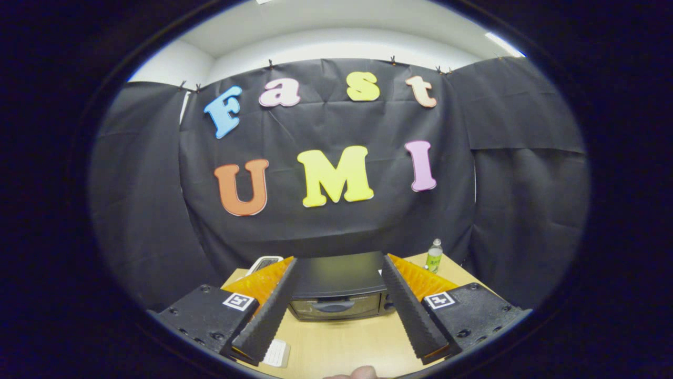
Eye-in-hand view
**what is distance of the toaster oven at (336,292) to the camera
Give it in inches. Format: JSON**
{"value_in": 14.8}

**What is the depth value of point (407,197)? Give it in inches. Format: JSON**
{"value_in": 33.3}

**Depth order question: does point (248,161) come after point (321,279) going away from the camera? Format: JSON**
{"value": true}

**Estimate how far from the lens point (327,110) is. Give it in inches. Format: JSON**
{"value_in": 31.7}

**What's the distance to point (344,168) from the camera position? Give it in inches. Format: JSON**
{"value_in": 32.7}

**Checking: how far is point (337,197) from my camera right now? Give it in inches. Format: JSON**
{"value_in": 32.5}

